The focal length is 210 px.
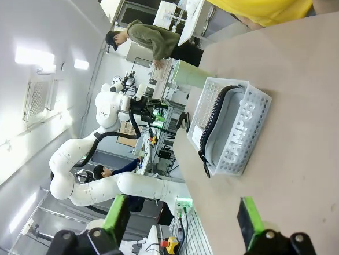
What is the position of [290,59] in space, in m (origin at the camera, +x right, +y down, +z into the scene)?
(0.253, -0.146, 0.375)

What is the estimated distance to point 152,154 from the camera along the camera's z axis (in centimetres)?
237.5

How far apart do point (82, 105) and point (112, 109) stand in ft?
12.903

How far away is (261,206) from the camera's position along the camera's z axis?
0.353m

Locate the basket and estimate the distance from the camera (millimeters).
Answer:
(249, 128), 419 millimeters

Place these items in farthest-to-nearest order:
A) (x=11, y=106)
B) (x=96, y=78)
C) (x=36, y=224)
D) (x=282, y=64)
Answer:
(x=96, y=78)
(x=11, y=106)
(x=36, y=224)
(x=282, y=64)

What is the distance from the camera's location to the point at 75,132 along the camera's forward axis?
4453 millimetres

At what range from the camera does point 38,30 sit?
77.02 inches

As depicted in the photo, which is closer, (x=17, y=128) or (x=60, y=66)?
(x=17, y=128)

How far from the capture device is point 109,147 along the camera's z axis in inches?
169.31

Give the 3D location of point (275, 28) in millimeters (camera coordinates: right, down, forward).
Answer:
(269, -254, 446)

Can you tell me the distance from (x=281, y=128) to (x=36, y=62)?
270.1cm

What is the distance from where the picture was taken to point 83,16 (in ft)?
9.951

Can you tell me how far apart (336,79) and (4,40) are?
2.306m

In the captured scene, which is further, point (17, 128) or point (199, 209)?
point (17, 128)

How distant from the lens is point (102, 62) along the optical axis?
4.658 meters

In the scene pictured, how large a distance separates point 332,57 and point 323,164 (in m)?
0.179

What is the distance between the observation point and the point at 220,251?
42.6 cm
